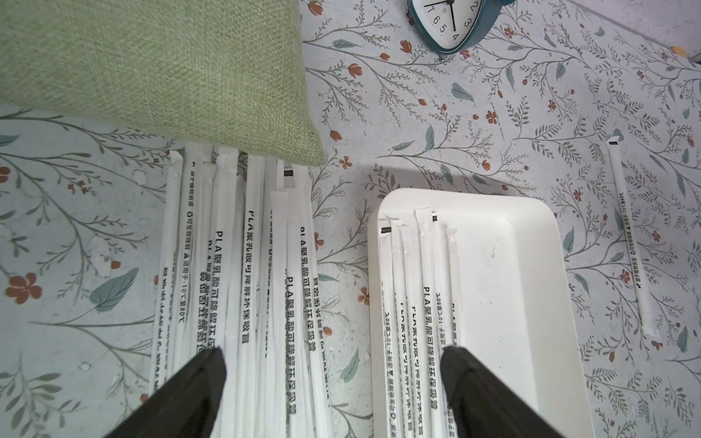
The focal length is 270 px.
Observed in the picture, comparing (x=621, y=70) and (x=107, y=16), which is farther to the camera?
(x=621, y=70)

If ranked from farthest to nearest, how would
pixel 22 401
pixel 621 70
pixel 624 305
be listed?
pixel 621 70 > pixel 624 305 > pixel 22 401

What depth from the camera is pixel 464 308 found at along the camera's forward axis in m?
0.251

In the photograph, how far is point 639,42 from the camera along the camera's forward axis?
448 millimetres

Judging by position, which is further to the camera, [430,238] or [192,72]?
[430,238]

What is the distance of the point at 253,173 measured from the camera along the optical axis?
211 millimetres

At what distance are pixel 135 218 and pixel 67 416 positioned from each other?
0.393 feet

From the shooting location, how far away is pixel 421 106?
0.920ft

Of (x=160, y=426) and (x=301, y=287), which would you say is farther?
(x=301, y=287)

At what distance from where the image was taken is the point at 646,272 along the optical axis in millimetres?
340

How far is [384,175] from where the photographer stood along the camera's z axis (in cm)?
25.4

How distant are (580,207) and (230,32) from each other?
392mm

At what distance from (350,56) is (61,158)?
0.248 m

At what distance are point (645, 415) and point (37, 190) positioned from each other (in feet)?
1.891

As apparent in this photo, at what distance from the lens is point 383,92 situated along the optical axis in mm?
269

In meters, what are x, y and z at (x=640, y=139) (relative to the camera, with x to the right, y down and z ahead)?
(0.408, -0.105, 0.391)

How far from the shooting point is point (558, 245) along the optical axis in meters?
0.251

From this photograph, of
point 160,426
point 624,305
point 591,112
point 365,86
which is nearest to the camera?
point 160,426

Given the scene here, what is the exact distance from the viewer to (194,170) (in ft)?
0.659

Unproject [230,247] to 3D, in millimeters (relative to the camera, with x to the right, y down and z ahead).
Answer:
(-90, 20, 197)

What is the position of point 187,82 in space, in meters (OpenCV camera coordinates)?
(-0.082, -0.064, 0.129)

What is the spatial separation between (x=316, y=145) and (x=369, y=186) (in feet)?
0.310

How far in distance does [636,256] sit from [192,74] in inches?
18.77
